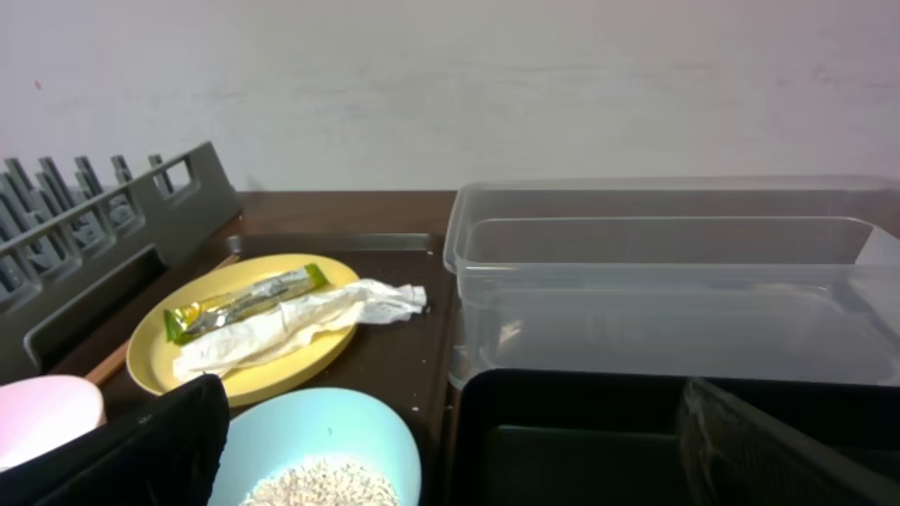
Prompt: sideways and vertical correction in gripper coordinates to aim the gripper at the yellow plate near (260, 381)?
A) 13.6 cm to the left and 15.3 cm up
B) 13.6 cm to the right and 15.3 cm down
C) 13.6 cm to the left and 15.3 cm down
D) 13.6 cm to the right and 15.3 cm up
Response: C

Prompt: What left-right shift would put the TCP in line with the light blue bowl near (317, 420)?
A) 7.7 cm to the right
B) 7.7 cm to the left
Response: B

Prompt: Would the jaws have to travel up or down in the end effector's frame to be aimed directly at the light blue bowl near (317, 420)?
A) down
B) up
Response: A

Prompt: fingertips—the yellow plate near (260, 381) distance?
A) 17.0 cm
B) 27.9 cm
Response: B

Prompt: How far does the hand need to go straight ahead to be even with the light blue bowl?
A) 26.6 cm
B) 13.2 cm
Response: B

